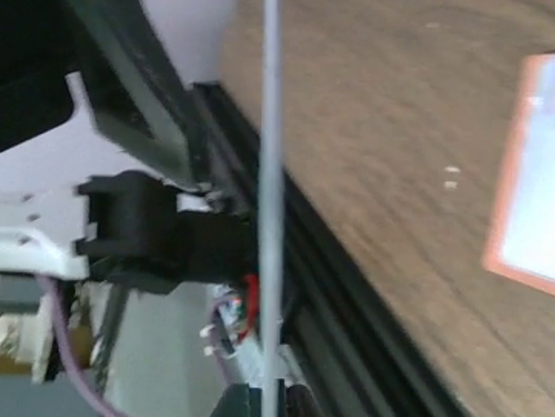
Does point (411, 16) sit beyond the 20 cm mark from the camera? Write 1 for yes and 0 for no.

1

What is the direct line distance between point (185, 406) and point (352, 297), in cm? Digits only.

32.8

Point (400, 294) — depth, in cm? Digits only.

35.8

Distance of point (509, 376) from the lens, in cm? Digits only.

28.3

Is point (481, 94) more remote from the camera than point (352, 297)? Write 1 for yes and 0 for no.

0

Give me the range from the camera to point (375, 366). Use cm. Digits only.

37.0

depth of point (185, 406)
Use cm. Digits only.

64.8

